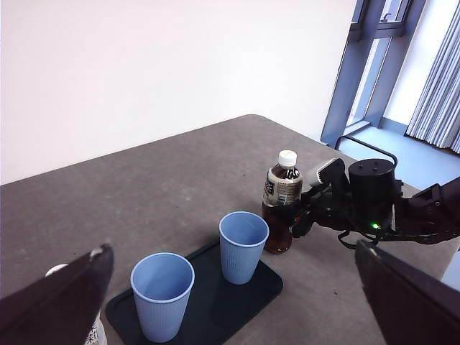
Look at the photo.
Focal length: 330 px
Would the gripper have to move left or right to meet the bottle seen at x=283, y=183?
Right
So how far away from us is the bottle seen at x=283, y=183 in this picture?
Roughly 56 centimeters
